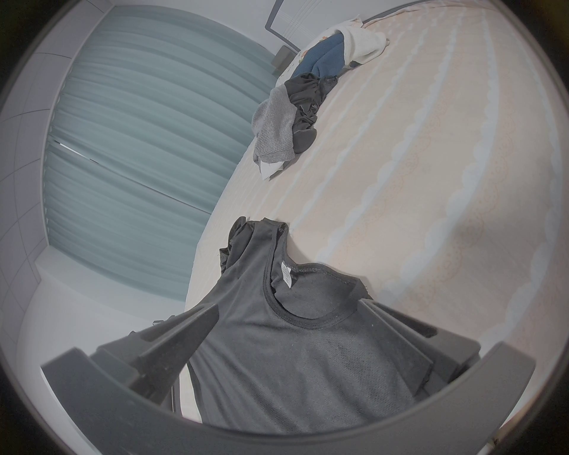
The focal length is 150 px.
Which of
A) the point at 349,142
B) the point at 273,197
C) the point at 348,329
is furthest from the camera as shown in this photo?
the point at 273,197

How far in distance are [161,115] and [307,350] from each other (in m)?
1.748

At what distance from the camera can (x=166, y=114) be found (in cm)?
94.0

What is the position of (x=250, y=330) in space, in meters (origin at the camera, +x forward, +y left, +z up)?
(0.204, 0.051, -0.156)

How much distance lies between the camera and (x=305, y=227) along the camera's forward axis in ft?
0.669

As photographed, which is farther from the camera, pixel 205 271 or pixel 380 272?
pixel 205 271

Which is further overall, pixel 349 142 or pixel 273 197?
pixel 273 197

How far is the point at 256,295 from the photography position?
0.753ft

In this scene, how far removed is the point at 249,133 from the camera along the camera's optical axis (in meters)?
1.280

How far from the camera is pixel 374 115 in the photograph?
166 millimetres

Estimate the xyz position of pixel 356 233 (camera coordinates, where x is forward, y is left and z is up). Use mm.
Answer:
(141, -70, -6)

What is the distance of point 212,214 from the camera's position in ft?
3.989

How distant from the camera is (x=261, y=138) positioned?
0.280 m

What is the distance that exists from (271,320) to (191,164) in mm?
1537

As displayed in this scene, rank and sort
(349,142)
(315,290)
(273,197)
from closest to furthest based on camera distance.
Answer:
1. (315,290)
2. (349,142)
3. (273,197)

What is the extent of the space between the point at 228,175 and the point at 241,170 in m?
0.647

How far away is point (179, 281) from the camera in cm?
186.7

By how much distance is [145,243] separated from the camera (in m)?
1.430

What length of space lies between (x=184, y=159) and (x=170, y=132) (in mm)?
290

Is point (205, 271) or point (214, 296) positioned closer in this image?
point (214, 296)

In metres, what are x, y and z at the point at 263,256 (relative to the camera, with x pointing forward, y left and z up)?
(0.255, 0.035, -0.048)

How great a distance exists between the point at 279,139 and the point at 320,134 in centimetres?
8.1

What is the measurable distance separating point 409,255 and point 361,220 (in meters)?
0.057
